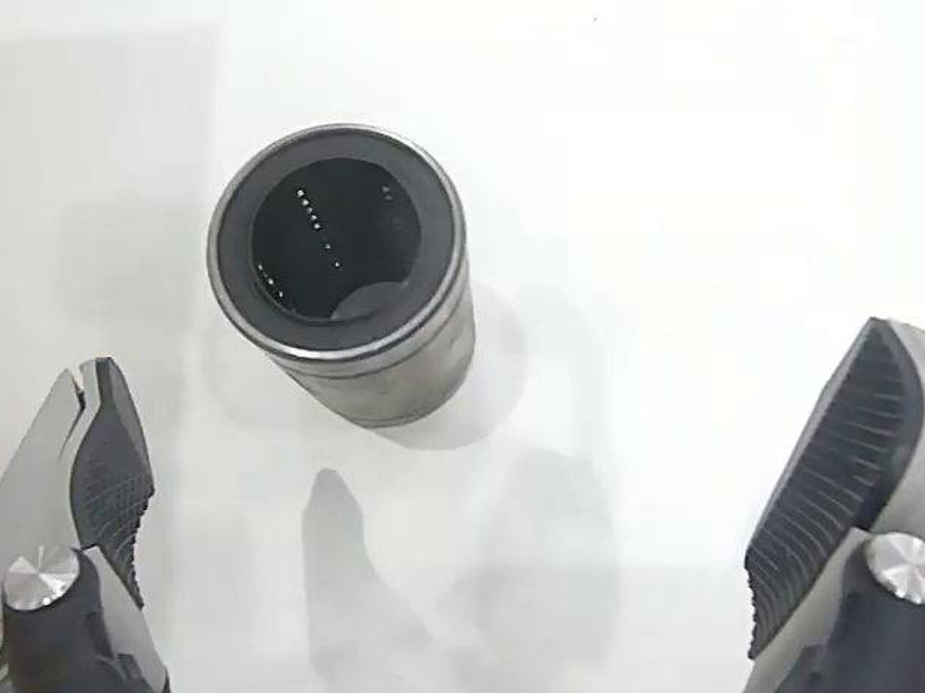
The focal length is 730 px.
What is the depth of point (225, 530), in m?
0.19
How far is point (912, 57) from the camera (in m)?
0.23
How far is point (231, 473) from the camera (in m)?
0.20
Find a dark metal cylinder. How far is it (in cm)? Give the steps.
Position in the image: (384, 314)
Endpoints: (213, 288), (466, 266)
Size in pixels = sqrt((466 - 213)^2 + (288 - 266)^2) = 254 px
Real size ≈ 5.0 cm
Depth = focal length * real size / size in pixels = 730 * 5.0 / 254 = 14.4 cm
